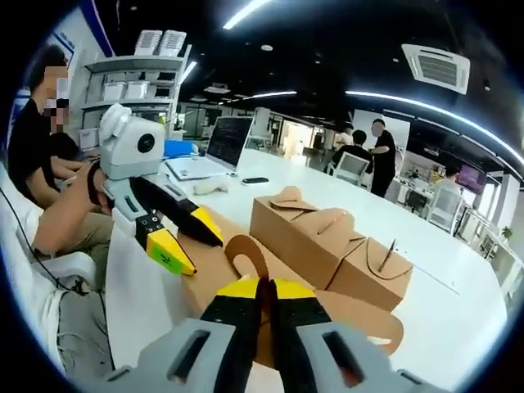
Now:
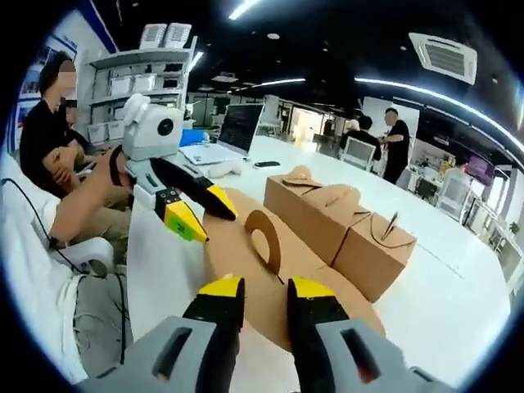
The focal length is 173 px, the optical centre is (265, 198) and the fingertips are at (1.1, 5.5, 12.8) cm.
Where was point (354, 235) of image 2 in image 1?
[349, 267]
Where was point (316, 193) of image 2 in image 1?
[307, 219]
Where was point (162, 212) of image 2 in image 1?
[144, 241]
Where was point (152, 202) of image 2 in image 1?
[132, 229]
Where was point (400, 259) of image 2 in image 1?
[398, 291]
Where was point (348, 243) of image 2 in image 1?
[341, 274]
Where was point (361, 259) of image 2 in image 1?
[356, 291]
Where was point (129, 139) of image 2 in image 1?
[107, 155]
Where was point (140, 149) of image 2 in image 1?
[118, 167]
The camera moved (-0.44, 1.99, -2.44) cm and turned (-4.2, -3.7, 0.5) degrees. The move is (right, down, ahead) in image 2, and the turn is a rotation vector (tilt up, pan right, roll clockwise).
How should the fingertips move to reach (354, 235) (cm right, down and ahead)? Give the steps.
Same point in image 1: (349, 267)
Lens distortion: too large to triangulate
Estimated depth ≈ 20.2 cm
Right of the camera ≈ 11.7 cm
Down from the camera ≈ 4.9 cm
Offset = (right, down, depth) − fingertips = (11.7, 4.9, 20.2) − (1.1, 5.5, 12.8) = (10.6, -0.6, 7.4) cm
Is that point where the fingertips would close? no
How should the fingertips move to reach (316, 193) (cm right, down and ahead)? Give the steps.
Same point in image 1: (307, 219)
Lens distortion: small
Corrected for the turn = (307, 219) rotated by (4.2, 3.7, -0.5) degrees = (319, 206)
Disparity in y = 206 − 193 = 13 px
Pixels from centre = 206 − 198 = 8 px
Depth = (focal length × move down − pixels from centre × move ahead) ÷ disparity = (173 × 1.99 − 8 × (-2.44)) ÷ 13 = (344.27 − (-19.52)) ÷ 13 = 363.79 ÷ 13 = 28.0 cm
Right of the camera ≈ 8.4 cm
Down from the camera ≈ -0.7 cm
Offset = (right, down, depth) − fingertips = (8.4, -0.7, 28.0) − (1.1, 5.5, 12.8) = (7.3, -6.2, 15.2) cm
Is that point where the fingertips would close? no
